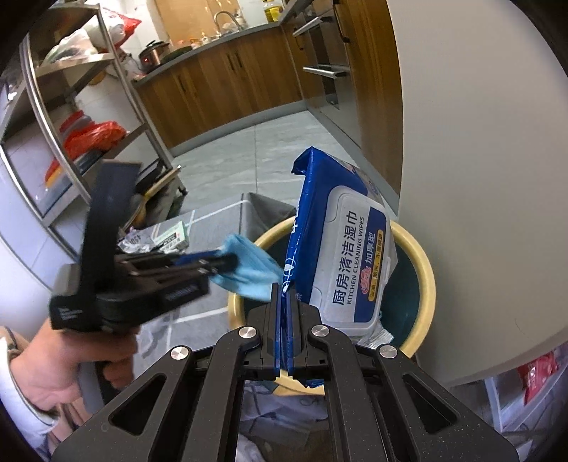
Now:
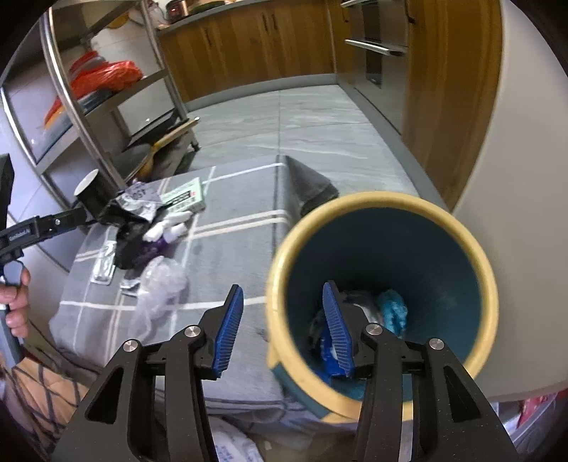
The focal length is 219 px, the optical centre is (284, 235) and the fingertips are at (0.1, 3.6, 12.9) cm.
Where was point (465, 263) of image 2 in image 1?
[406, 259]
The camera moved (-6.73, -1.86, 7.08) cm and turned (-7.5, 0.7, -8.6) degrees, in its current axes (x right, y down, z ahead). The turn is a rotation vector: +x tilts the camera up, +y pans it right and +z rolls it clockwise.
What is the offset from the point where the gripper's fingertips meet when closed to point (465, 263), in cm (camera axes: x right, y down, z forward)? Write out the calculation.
Same point in image 1: (406, 259)
Lens distortion: too large to triangulate
Estimated depth ~ 19.5 cm
Right of the camera ~ 21.9 cm
Down from the camera ~ 3.5 cm
Offset = (right, down, depth) - fingertips = (21.9, 3.5, 19.5) - (0.1, 3.6, 12.9) = (21.8, -0.1, 6.6) cm
Between the fingers? no
